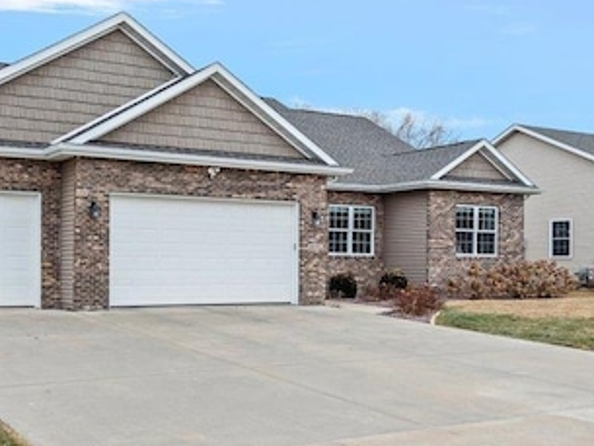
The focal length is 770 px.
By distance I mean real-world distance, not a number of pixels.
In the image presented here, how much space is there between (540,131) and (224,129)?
59.7 ft

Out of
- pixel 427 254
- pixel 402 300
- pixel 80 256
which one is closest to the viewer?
pixel 80 256

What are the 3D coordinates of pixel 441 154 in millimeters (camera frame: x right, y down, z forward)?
(4137, -1979, 23871)

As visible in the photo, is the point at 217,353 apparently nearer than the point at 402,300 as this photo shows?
Yes

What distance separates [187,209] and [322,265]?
12.0 feet

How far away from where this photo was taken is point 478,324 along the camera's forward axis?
15544 millimetres

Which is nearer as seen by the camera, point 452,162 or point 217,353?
point 217,353

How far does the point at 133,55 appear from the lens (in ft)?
56.6

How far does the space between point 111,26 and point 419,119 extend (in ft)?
132

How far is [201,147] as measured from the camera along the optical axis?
16.4 meters

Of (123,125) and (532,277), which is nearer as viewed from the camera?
(123,125)

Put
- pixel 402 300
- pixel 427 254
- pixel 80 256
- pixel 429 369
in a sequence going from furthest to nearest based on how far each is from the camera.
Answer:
1. pixel 427 254
2. pixel 402 300
3. pixel 80 256
4. pixel 429 369

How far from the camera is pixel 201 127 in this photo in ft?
54.1

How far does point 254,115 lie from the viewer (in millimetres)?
17287

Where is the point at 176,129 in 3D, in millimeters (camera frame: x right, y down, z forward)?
(-2553, -1973, 16121)

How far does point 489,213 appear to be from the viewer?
24.1 meters

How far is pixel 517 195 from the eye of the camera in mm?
24593

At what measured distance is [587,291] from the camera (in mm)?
27023

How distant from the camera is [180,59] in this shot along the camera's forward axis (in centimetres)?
1792

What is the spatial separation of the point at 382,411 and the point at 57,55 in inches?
453

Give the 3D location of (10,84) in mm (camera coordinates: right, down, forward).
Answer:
(-5835, -2853, 15169)

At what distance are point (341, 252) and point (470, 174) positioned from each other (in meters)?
4.38

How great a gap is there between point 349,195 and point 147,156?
29.9 feet
